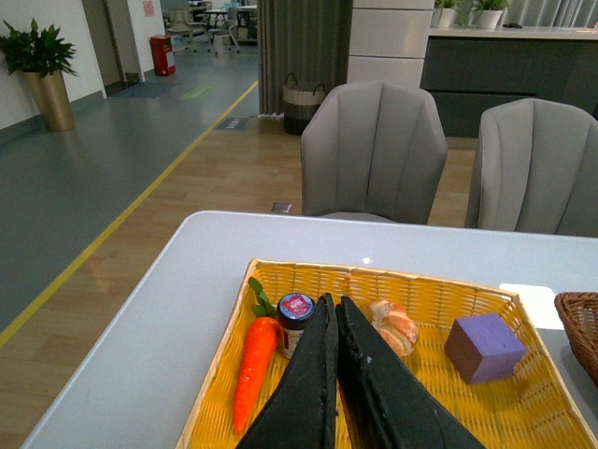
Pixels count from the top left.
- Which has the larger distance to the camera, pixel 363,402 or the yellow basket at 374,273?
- The yellow basket at 374,273, it's more distant.
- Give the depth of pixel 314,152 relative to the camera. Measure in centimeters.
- Estimated at 106.2 centimeters.
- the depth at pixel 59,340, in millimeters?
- Roughly 1442 millimeters from the viewpoint.
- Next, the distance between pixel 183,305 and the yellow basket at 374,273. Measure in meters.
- 0.301 meters
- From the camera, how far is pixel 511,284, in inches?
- Roughly 25.1 inches.
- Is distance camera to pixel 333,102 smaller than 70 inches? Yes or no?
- yes
